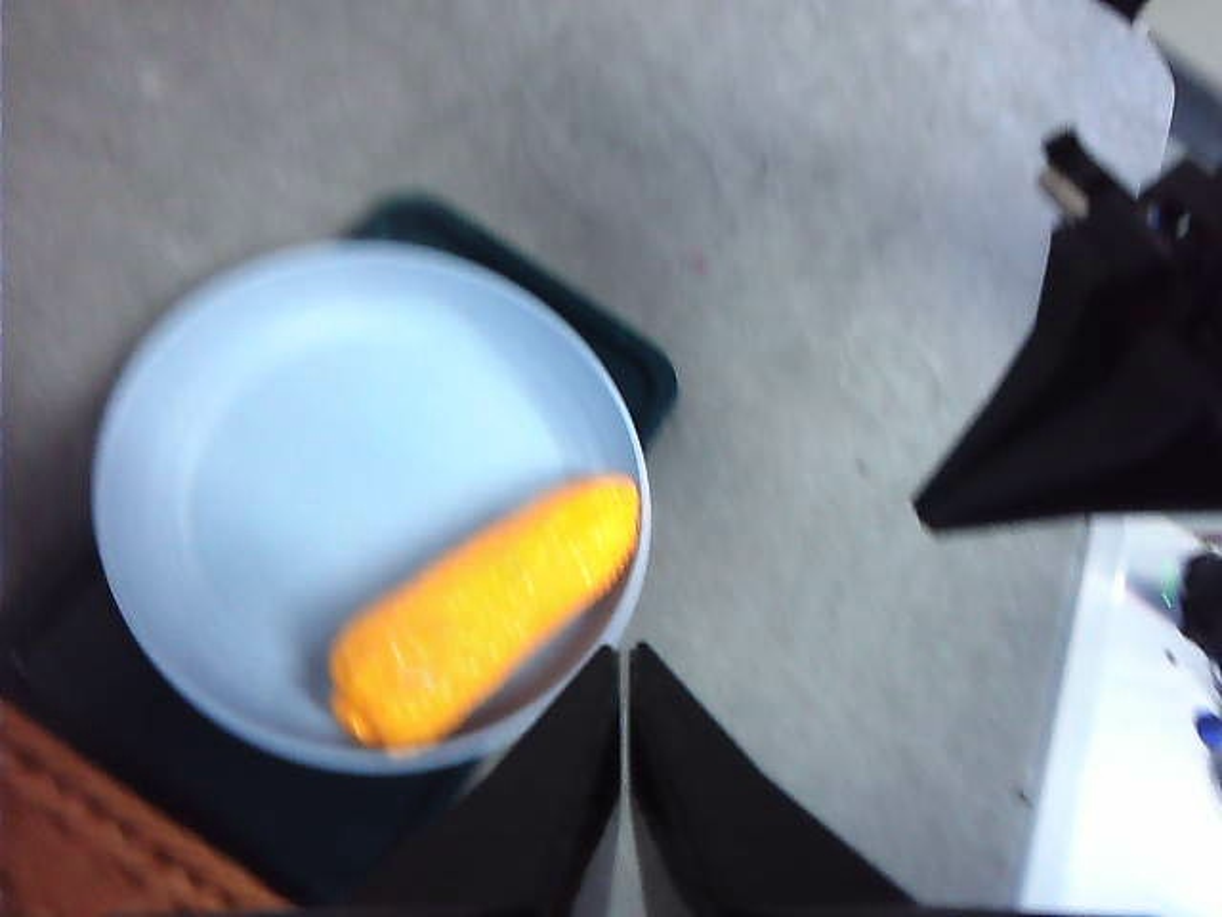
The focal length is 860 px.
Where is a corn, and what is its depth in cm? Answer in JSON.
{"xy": [430, 650], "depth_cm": 28.3}
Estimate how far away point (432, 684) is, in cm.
28.1
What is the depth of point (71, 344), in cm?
34.5
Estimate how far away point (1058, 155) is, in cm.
22.8
